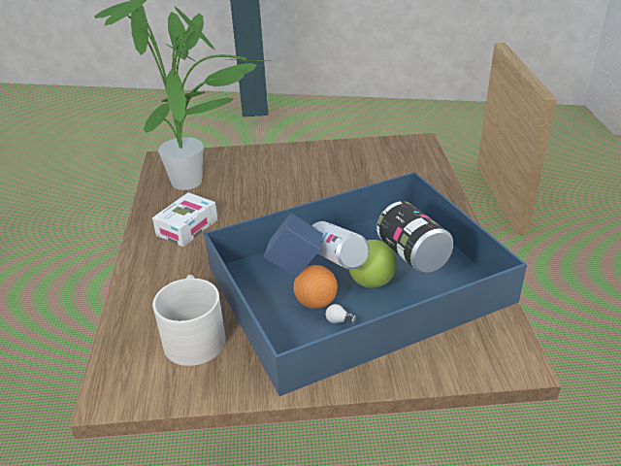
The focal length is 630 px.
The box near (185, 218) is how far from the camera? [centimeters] 111.0
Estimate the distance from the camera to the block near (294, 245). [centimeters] 92.1
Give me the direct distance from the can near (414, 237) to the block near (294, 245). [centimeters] 17.6
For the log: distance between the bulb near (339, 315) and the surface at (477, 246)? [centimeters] 26.7
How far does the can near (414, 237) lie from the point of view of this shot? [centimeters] 92.2
